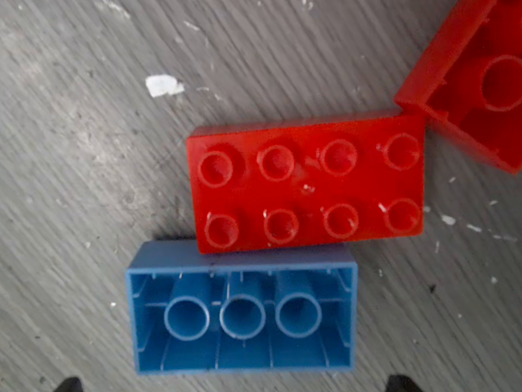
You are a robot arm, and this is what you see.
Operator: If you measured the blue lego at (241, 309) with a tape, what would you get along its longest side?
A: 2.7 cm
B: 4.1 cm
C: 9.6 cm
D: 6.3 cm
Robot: D
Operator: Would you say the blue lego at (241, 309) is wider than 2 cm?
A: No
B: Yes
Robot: B
